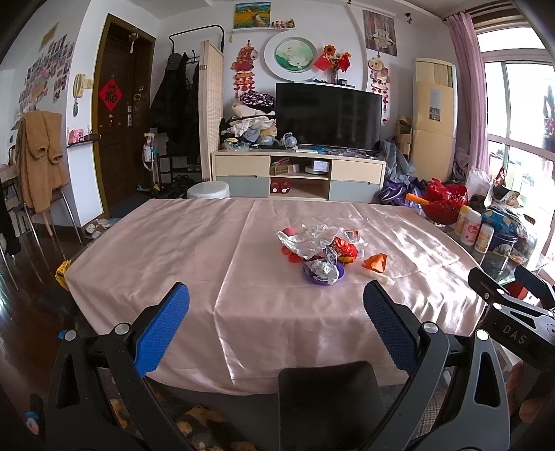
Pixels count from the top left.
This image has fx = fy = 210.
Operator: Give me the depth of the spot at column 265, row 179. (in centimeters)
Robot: 173.3
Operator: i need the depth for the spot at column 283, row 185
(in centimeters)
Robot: 184.9
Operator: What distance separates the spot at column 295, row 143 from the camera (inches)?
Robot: 72.0
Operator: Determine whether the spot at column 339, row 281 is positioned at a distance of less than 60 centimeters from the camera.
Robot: yep
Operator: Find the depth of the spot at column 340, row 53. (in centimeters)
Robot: 162.7
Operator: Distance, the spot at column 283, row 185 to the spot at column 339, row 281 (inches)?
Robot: 61.2
